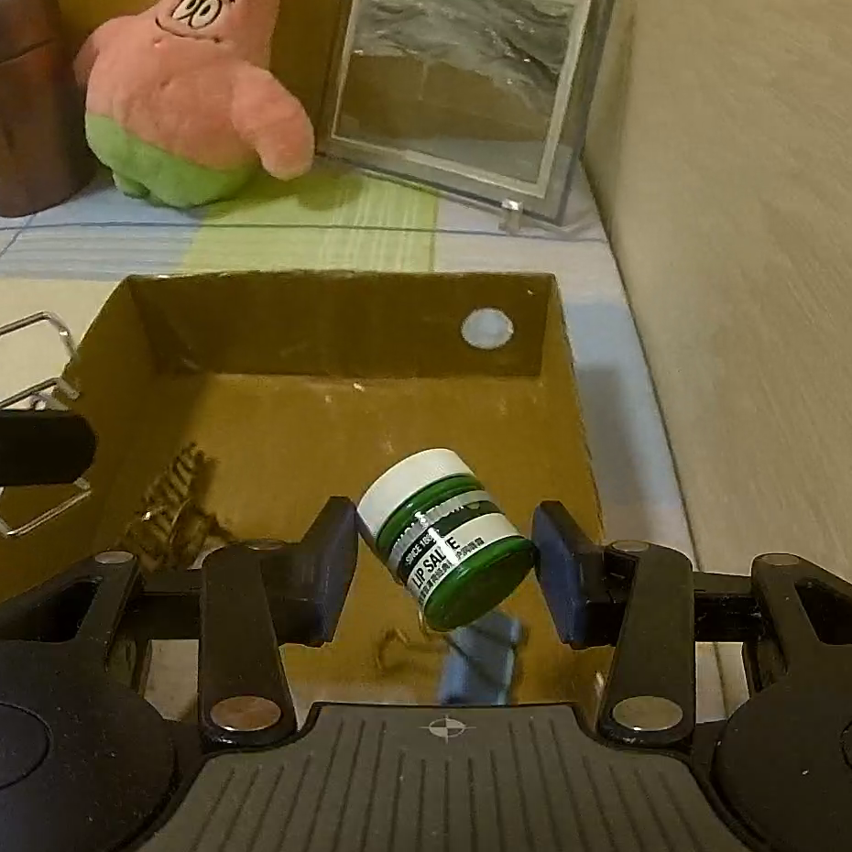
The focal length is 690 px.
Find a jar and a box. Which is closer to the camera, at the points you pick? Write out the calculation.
Jar: at (429, 518), depth ≈ 13.0 cm
Box: at (301, 381), depth ≈ 35.0 cm
Compare the depths: 13.0 < 35.0
Closer: jar
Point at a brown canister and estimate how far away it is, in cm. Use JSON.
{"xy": [22, 108], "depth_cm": 45.6}
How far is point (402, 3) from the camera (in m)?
0.461
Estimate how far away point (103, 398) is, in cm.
29.0
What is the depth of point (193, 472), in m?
0.296
